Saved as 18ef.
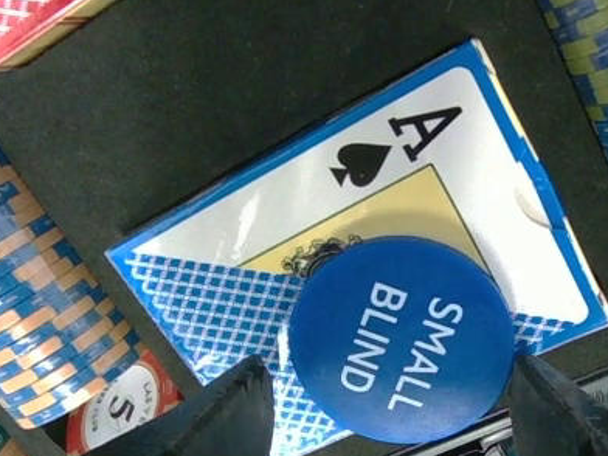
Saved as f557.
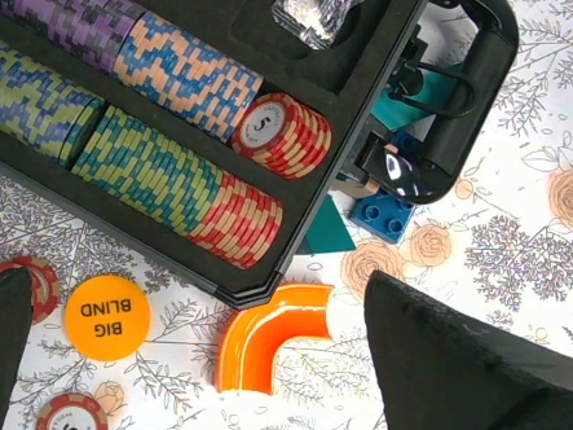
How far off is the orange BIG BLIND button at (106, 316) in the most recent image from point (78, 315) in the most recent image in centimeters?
1.6 centimetres
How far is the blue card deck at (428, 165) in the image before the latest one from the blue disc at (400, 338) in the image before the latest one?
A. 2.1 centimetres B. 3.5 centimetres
B.
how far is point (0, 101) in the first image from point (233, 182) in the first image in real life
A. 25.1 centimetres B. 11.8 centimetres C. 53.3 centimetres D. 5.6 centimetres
D.
